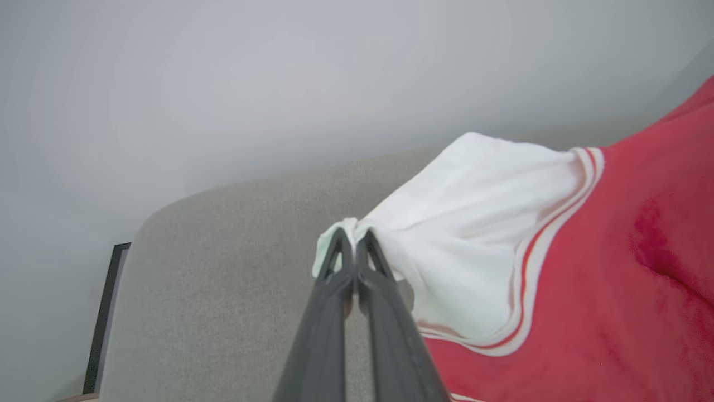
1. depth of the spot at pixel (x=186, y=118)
0.446 m.
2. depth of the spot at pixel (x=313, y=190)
0.391 m.
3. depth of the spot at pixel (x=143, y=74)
0.379 m.
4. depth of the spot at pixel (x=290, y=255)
0.336 m.
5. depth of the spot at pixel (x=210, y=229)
0.380 m.
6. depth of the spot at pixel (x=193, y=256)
0.360 m.
